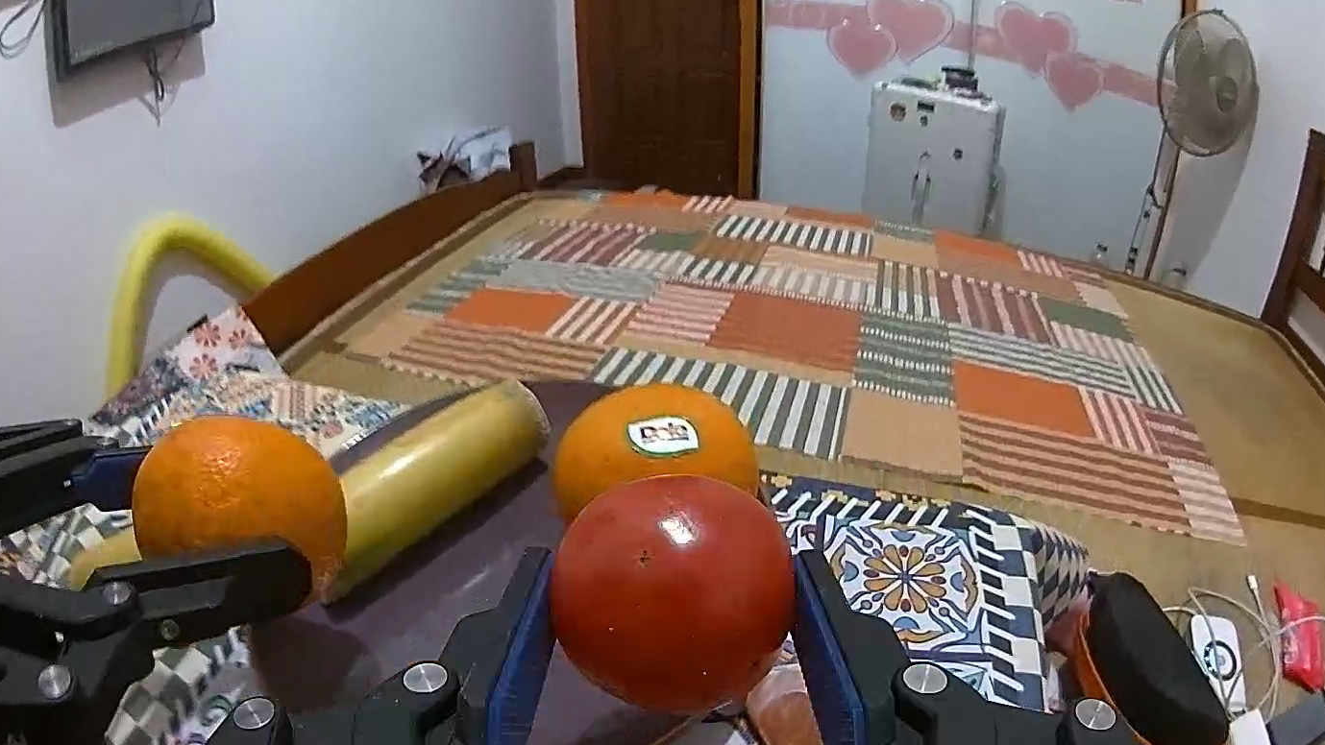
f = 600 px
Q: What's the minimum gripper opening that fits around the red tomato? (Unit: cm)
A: 4.5 cm
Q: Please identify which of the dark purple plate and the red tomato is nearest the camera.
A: The red tomato
